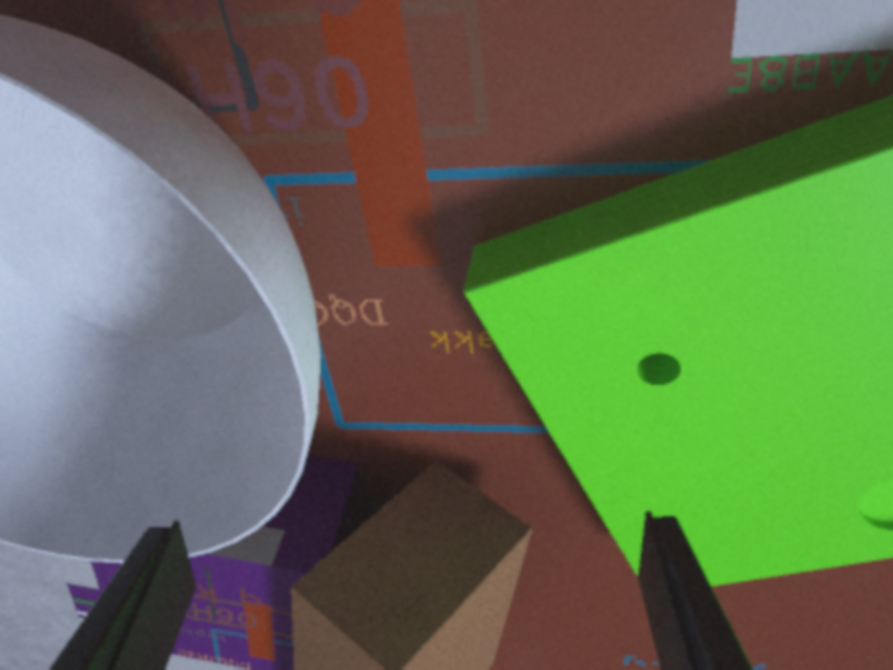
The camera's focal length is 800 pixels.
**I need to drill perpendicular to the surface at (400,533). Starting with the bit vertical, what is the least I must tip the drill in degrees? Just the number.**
90

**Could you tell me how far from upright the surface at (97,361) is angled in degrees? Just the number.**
38

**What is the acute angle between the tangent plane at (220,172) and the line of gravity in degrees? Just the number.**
14

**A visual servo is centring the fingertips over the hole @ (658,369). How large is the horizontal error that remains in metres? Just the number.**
0.063

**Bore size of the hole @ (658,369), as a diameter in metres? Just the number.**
0.012

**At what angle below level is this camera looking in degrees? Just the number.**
49

